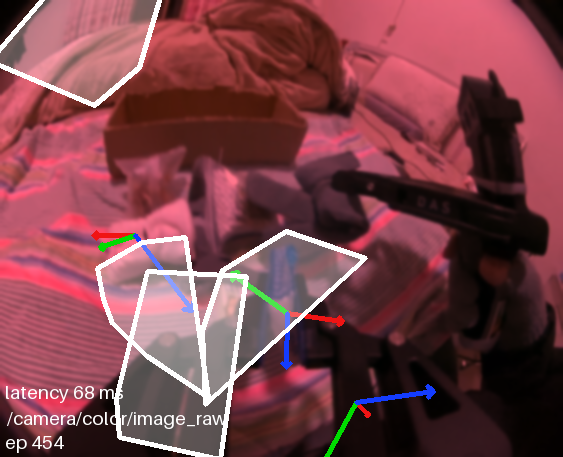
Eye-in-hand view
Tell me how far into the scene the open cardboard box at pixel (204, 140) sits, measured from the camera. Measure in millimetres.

218

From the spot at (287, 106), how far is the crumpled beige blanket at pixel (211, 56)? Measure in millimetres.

322

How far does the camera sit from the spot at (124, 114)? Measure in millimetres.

216

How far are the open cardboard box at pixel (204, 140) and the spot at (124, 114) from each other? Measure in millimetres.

152

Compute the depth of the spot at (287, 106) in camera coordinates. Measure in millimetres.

301

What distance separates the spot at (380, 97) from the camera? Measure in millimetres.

1158

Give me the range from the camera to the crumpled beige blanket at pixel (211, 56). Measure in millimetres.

401

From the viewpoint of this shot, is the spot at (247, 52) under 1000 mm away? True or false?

true

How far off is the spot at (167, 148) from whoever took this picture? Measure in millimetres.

204

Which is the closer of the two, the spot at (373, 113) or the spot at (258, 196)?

spot at (258, 196)

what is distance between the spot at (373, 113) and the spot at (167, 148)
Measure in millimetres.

1304

